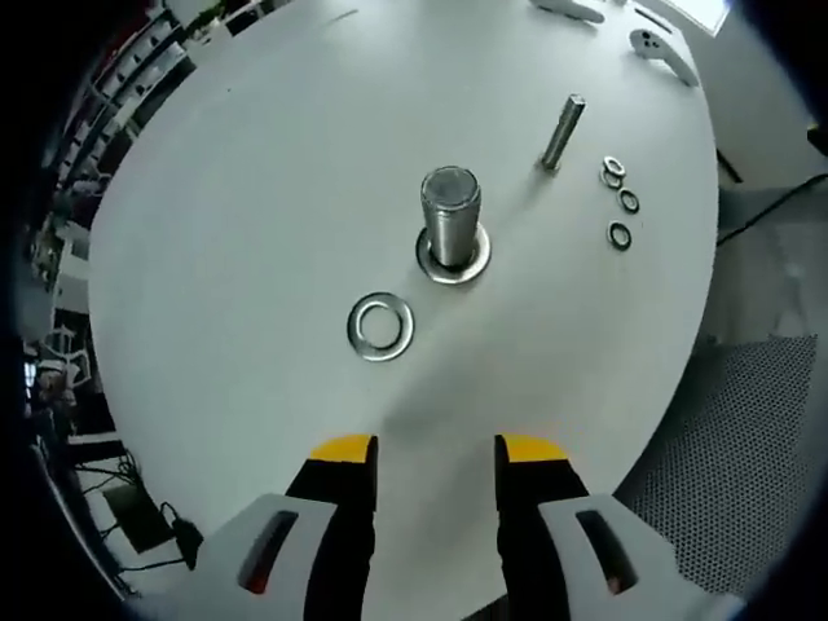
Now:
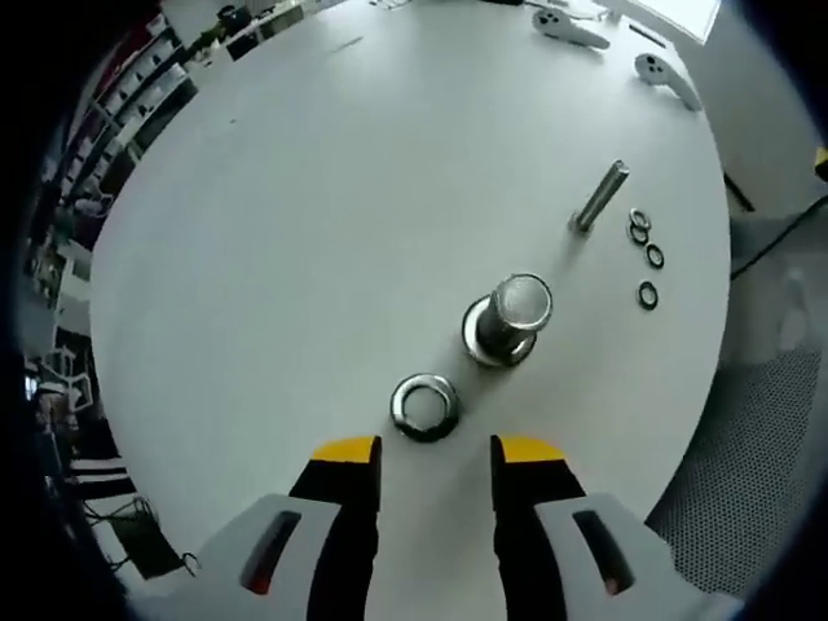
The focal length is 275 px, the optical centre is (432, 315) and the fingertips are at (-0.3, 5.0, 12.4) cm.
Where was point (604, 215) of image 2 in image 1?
[575, 160]
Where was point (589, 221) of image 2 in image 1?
[554, 160]
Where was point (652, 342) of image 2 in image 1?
[623, 283]
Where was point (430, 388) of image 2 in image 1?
[388, 309]
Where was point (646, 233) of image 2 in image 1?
[620, 179]
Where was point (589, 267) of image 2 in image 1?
[555, 204]
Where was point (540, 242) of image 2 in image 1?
[507, 183]
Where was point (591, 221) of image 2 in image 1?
[557, 160]
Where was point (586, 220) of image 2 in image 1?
[551, 159]
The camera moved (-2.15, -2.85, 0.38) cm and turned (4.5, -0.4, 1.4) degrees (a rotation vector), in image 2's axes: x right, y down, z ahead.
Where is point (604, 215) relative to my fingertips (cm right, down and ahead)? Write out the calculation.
Same point in image 1: (575, 160)
Lens distortion: too large to triangulate
Depth by eye ≈ 15.3 cm
Right of the camera ≈ 11.9 cm
Down from the camera ≈ -6.9 cm
From the fingertips = (right, down, depth) - fingertips = (11.9, -6.9, 15.3) - (-0.3, 5.0, 12.4) = (12.2, -11.9, 2.9) cm
Between the fingers? no
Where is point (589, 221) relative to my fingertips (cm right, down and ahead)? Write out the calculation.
Same point in image 1: (554, 160)
Lens distortion: too large to triangulate
Depth by eye ≈ 13.9 cm
Right of the camera ≈ 9.5 cm
Down from the camera ≈ -5.6 cm
From the fingertips = (right, down, depth) - fingertips = (9.5, -5.6, 13.9) - (-0.3, 5.0, 12.4) = (9.8, -10.6, 1.5) cm
Between the fingers? no
